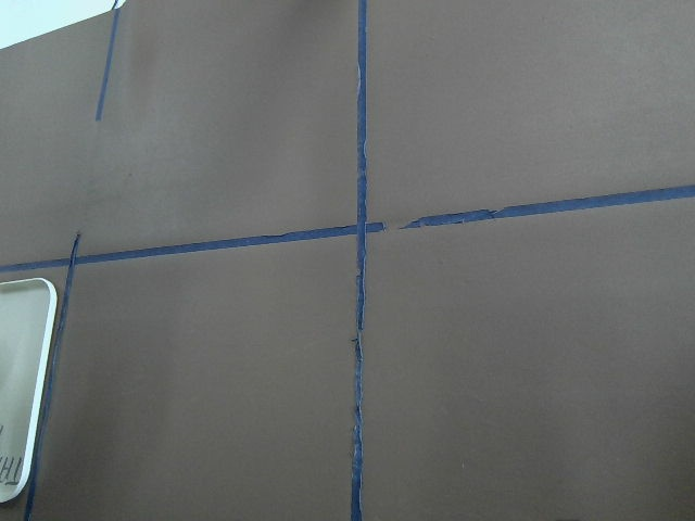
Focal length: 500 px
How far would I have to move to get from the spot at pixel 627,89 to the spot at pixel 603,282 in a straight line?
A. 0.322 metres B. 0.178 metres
B.
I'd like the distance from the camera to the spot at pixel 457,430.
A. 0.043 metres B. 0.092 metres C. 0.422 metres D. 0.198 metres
C.
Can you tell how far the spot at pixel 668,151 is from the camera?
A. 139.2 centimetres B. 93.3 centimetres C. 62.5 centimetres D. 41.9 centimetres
D.
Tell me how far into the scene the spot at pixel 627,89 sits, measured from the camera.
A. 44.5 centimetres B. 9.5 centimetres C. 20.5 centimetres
A.
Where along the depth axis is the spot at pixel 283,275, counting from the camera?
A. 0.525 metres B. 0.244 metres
A.
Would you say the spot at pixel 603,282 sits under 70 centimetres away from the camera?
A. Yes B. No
A.
